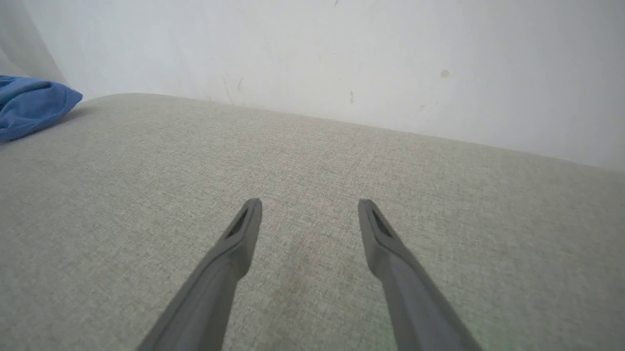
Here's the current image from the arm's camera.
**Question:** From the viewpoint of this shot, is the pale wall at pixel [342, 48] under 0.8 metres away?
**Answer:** Yes

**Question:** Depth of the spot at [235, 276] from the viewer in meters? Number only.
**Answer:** 0.078

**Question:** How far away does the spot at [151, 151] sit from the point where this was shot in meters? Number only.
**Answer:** 0.217

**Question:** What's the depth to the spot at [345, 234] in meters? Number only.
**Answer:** 0.133

